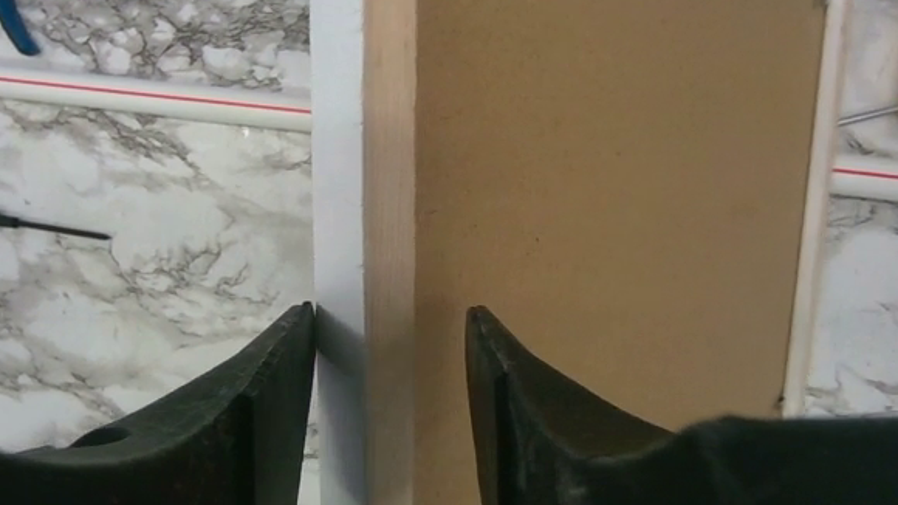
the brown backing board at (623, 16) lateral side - Right
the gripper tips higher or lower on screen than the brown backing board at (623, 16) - Lower
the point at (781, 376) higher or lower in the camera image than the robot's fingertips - Lower
